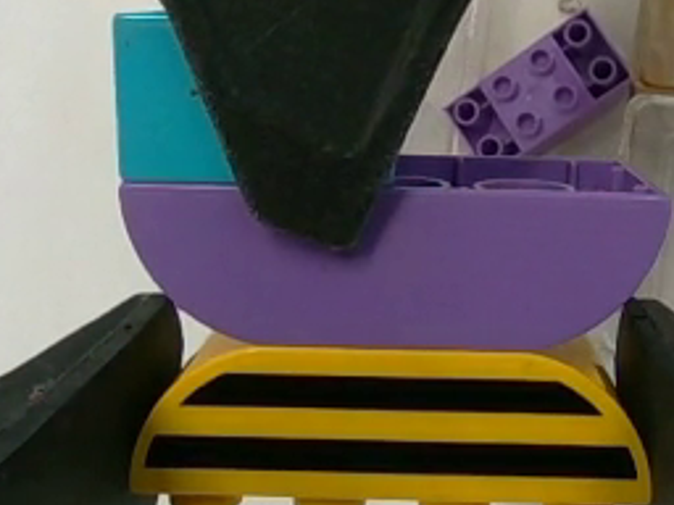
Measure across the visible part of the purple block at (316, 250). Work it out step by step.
Actual span: about 6.0 cm
Edge pixels: (134, 247), (655, 256)
Span in pixels = sqrt((655 - 134)^2 + (256 - 247)^2) = 521 px
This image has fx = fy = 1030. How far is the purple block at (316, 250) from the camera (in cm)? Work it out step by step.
Depth = focal length * actual span / span in pixels = 1030 * 6.0 / 521 = 11.9 cm
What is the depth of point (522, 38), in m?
0.387
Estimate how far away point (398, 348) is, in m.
0.121
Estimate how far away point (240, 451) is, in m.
0.124
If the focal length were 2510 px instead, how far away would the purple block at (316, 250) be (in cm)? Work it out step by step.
Depth = focal length * actual span / span in pixels = 2510 * 6.0 / 521 = 28.9 cm
